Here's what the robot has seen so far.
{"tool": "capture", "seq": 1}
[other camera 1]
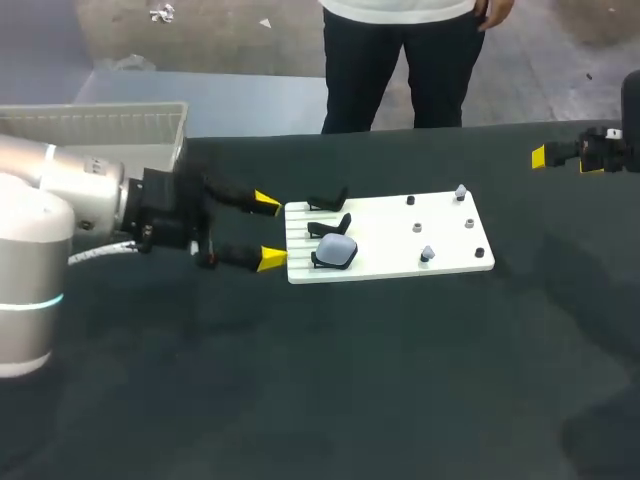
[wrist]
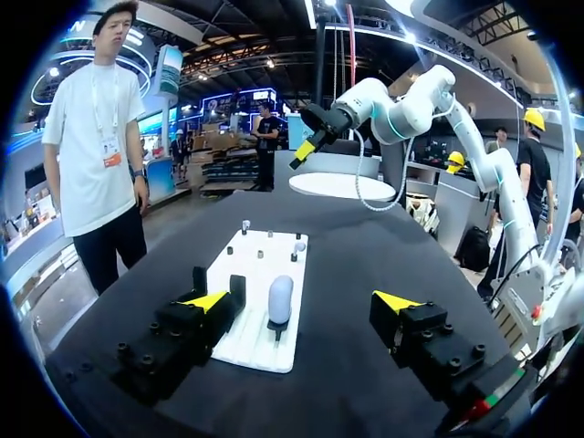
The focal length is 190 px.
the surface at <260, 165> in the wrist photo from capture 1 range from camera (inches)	117
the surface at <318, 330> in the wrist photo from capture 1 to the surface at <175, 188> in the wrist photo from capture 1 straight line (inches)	160
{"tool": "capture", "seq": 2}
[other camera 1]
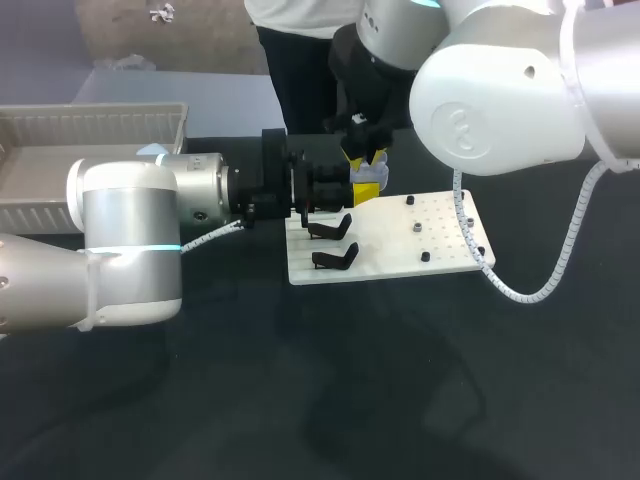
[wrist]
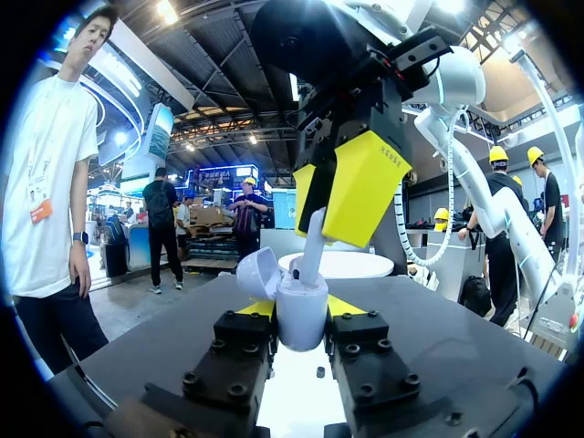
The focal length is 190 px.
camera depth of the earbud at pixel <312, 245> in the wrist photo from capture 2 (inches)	3
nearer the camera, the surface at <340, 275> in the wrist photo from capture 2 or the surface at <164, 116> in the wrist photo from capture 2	surface at <340, 275> in the wrist photo from capture 2
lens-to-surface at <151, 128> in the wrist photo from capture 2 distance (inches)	85
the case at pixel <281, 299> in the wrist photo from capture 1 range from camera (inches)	7
